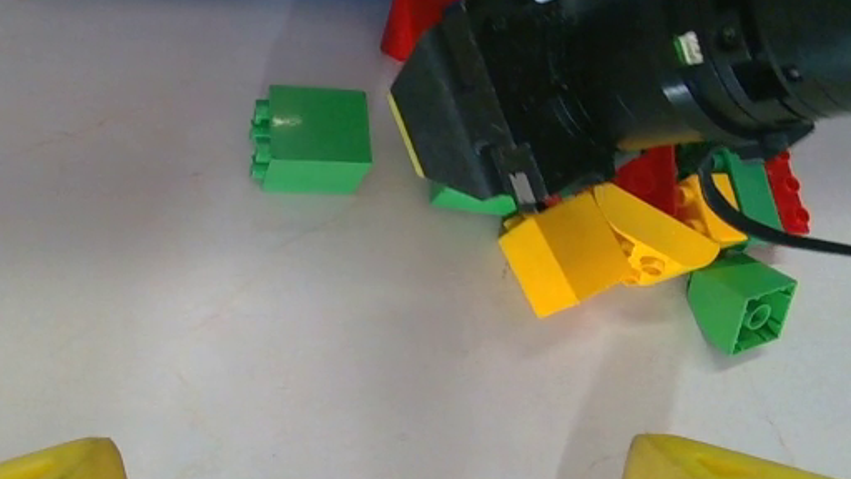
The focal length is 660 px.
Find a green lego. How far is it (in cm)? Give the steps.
Pixel: (308, 132)
Endpoints: (251, 138), (369, 138)
Size in pixels = 369 − 251 = 118 px
Physical size ≈ 4.5 cm
Depth = focal length × physical size ÷ size in pixels = 660 × 4.5 ÷ 118 = 25.2 cm
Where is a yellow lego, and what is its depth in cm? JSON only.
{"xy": [664, 248], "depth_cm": 27.0}
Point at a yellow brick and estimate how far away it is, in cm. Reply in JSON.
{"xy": [692, 212], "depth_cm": 28.6}
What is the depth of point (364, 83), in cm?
29.5
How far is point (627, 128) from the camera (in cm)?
17.7
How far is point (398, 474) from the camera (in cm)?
24.3
